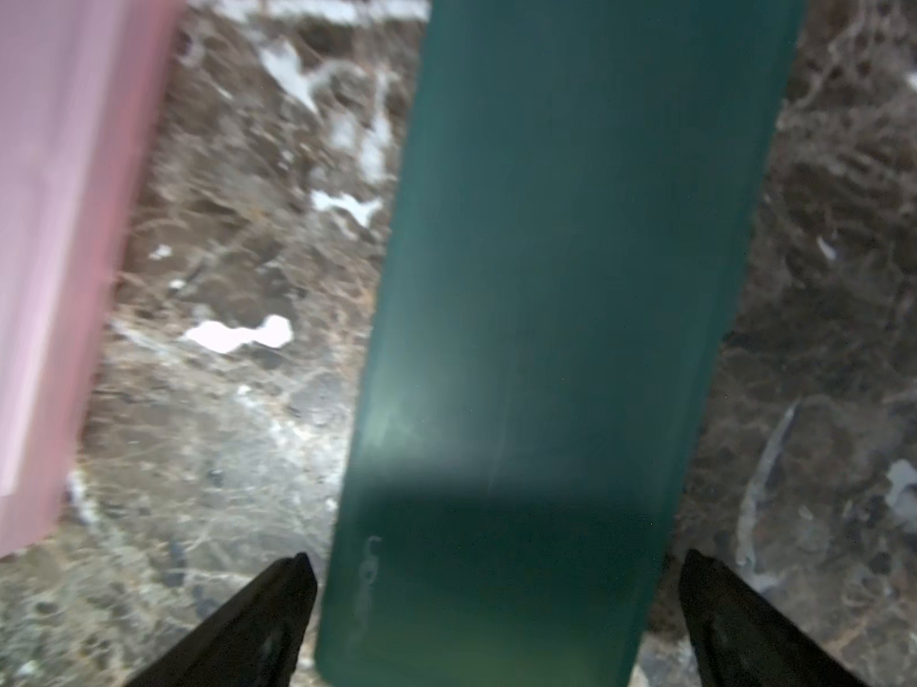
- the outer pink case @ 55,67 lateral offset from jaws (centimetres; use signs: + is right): -10
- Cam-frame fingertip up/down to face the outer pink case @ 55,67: up
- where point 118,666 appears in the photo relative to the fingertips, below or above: below
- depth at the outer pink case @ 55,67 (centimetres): 9
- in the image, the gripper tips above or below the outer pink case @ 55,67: below
